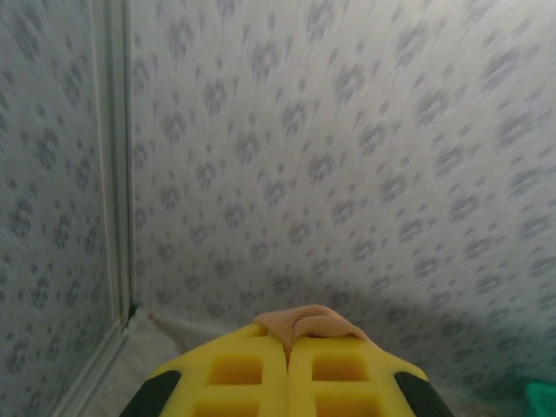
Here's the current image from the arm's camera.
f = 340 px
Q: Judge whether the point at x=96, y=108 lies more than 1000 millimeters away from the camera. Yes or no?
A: No.
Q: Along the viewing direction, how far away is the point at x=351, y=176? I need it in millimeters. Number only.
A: 523
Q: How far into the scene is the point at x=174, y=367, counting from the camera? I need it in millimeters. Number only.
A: 65
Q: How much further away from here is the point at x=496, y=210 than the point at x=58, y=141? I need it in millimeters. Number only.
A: 104
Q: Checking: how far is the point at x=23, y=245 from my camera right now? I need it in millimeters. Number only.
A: 405
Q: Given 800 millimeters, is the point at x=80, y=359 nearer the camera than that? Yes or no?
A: Yes.
